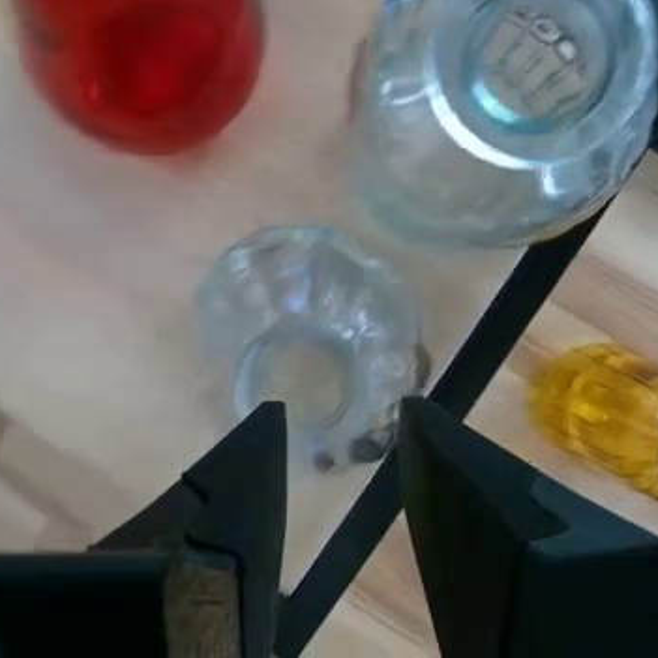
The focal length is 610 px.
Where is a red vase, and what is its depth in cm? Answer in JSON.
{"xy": [137, 49], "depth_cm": 15.3}
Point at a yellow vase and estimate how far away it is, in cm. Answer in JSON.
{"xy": [625, 413], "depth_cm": 25.9}
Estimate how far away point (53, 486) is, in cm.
36.5
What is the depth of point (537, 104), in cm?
10.6
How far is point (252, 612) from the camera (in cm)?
6.8
